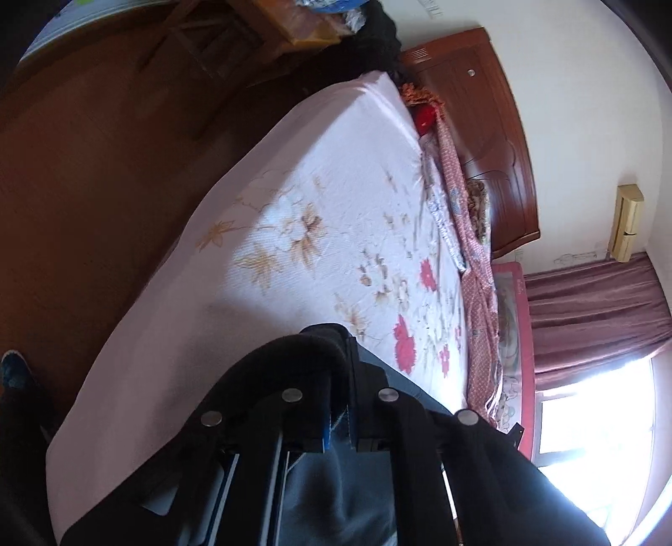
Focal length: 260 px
The surface at column 397, row 72 has a depth from the camera of 78 cm.
Along the optical axis, the surface at column 352, row 68 lies beyond the surface at column 188, row 149 by 17 cm.
Out of the surface at column 482, row 225 and the surface at column 463, row 235, closest to the camera is the surface at column 463, row 235.
For the surface at column 411, row 204 versus the surface at column 271, row 441, closer to the camera is the surface at column 271, row 441.
As the crow flies, the surface at column 482, row 225 to the surface at column 188, row 149 is 138 cm.
